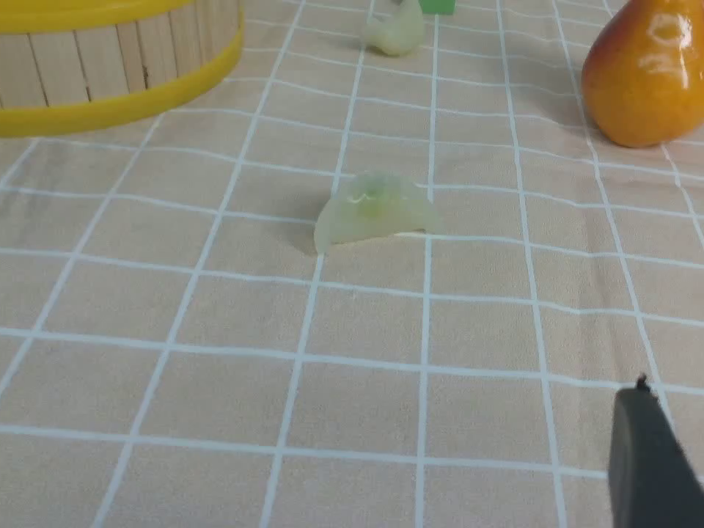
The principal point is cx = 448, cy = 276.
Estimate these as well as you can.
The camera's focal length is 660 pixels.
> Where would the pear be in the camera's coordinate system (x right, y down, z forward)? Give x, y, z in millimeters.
(114, -116, 375)
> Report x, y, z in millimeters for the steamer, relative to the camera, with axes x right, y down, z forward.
(-178, -100, 320)
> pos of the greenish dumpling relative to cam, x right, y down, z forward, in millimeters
(-34, -31, 308)
